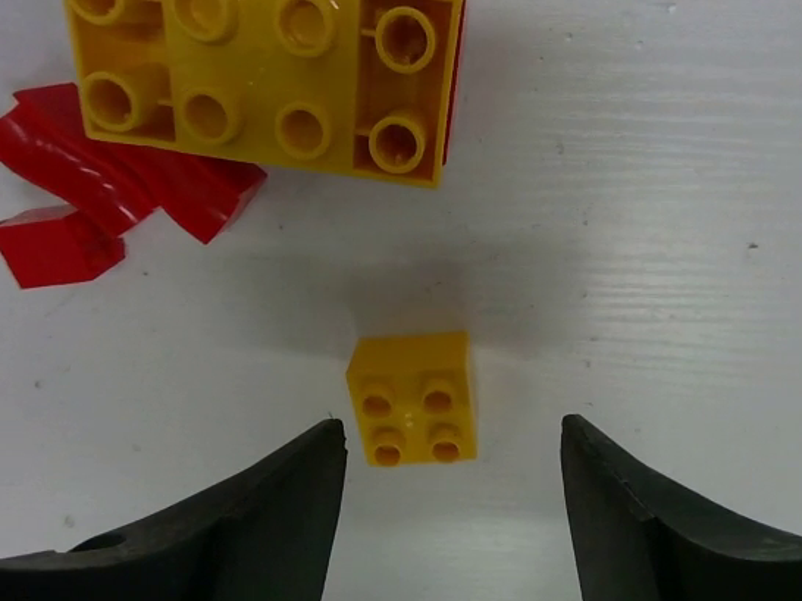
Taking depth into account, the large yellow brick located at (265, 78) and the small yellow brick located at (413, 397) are 8.3 cm apart.
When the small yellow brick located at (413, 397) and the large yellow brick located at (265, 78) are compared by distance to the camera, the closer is the large yellow brick.
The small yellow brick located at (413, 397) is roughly 3.1 cm across.
